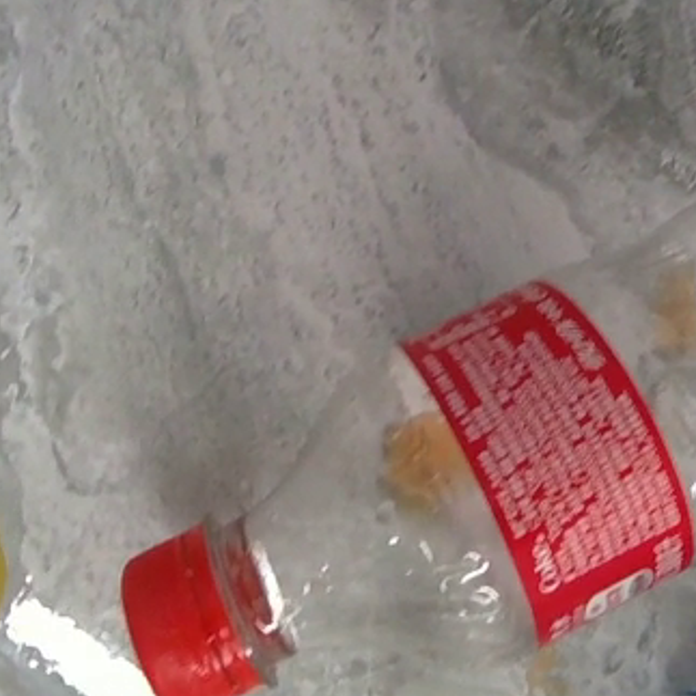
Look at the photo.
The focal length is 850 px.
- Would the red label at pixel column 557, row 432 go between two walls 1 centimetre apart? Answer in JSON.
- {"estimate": false}
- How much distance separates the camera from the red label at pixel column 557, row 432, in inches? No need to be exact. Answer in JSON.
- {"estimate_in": 5}
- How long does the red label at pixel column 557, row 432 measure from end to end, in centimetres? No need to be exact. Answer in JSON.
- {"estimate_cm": 6}
